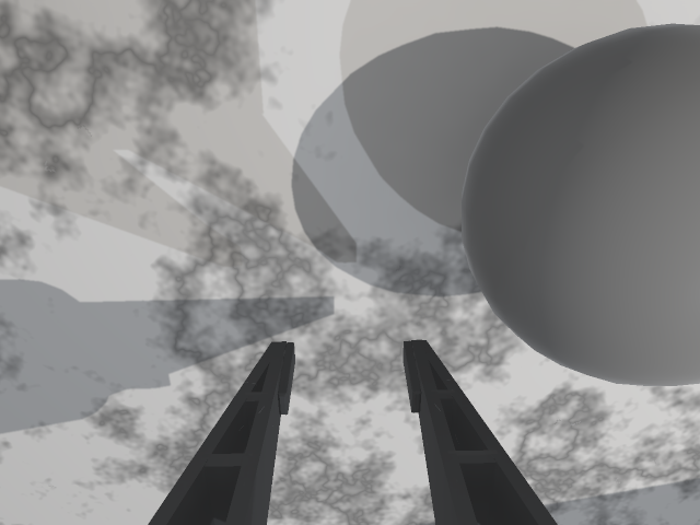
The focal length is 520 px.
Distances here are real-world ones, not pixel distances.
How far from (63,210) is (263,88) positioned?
0.061 meters

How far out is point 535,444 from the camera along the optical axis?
0.175 meters

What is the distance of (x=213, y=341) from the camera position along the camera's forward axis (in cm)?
15.2

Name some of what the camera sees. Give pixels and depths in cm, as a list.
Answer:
- ball (596, 208): 7.4 cm

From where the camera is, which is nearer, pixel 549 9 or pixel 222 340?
pixel 549 9

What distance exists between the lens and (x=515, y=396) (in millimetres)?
165

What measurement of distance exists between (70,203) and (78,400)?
2.59 inches

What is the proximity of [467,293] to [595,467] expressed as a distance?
89 millimetres

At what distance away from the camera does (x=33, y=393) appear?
15.8cm

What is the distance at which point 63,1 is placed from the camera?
0.364ft

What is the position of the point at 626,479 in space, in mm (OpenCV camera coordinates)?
(99, 78, 184)

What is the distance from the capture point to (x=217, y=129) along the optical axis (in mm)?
124

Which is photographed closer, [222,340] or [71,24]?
[71,24]

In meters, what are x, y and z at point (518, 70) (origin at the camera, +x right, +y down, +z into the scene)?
(0.039, -0.045, 0.120)

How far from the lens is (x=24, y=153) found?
0.411 feet

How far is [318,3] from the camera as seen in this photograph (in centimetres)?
11.3
